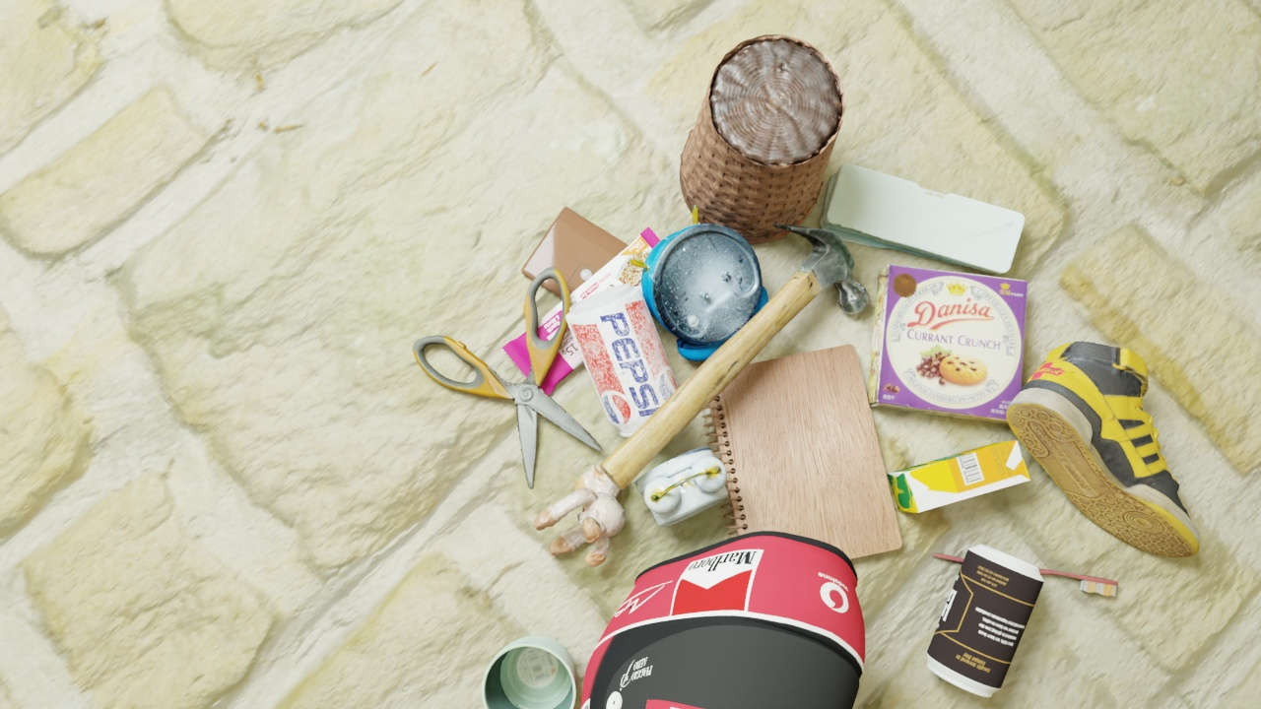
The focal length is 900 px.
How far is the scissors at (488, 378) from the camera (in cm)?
91.7
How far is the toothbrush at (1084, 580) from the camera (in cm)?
90.5
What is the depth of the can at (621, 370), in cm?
88.6
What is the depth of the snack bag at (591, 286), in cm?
92.7
